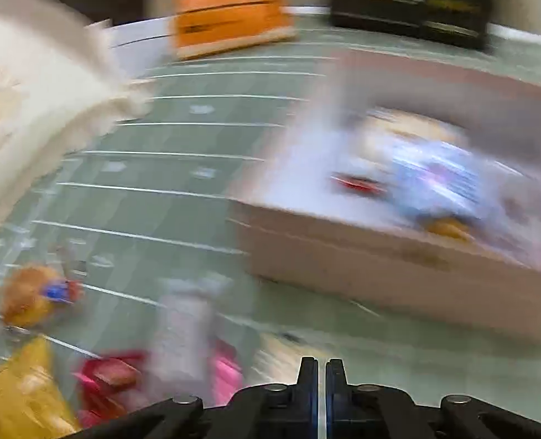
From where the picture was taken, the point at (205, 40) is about 48.9 centimeters away.
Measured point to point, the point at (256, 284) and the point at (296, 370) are 6.5 centimeters apart.
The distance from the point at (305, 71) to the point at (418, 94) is 15.4 centimeters.
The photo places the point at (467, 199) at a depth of 25.7 centimeters.
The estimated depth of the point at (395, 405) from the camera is 8.0 centimeters.
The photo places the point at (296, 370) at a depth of 22.1 centimeters.
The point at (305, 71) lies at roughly 43.7 centimeters from the camera.
